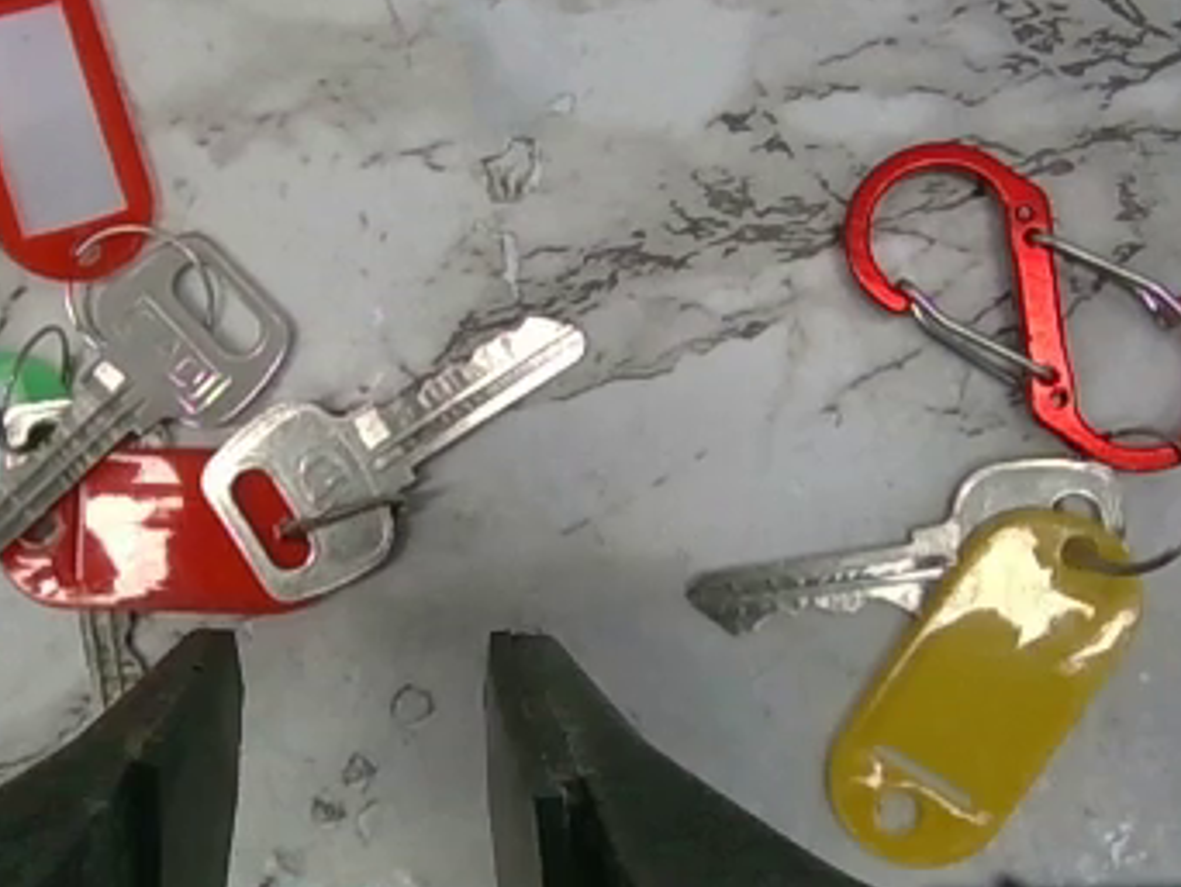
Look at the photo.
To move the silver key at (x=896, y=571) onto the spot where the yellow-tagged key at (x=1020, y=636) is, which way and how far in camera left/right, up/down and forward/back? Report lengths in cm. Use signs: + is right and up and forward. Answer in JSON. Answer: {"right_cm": 1.4, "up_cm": -0.8, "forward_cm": -0.5}
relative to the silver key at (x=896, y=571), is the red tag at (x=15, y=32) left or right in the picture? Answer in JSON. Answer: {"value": "left"}
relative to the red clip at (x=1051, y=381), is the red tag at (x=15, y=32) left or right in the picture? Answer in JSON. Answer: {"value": "left"}
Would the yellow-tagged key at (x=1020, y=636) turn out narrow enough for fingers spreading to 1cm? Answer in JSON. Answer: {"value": false}
